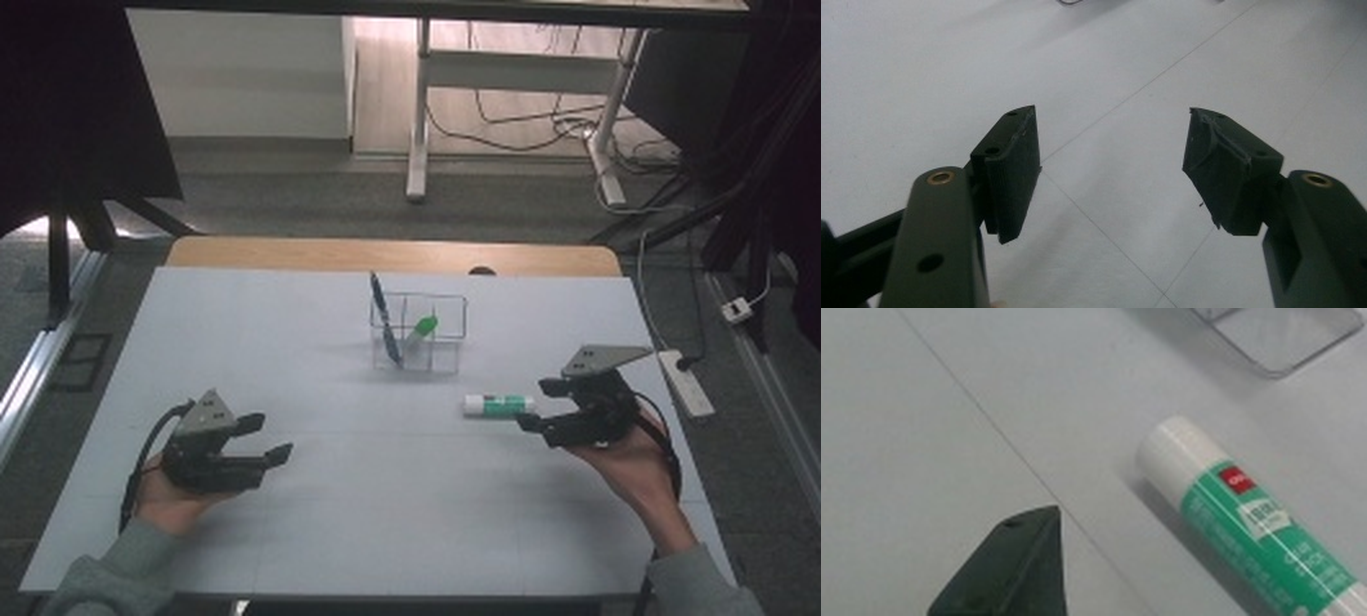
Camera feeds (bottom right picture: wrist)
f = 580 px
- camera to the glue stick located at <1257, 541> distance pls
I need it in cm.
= 16.8
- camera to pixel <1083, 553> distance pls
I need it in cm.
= 20.1
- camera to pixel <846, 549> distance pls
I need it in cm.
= 21.5
